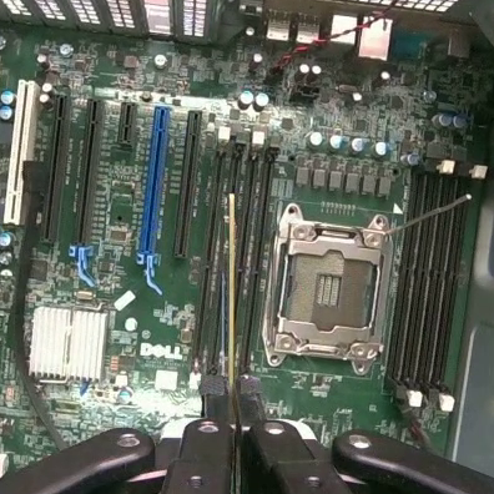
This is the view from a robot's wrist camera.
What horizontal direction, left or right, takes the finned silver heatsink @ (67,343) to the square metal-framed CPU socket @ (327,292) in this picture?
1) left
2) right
2

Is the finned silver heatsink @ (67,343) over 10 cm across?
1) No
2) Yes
1

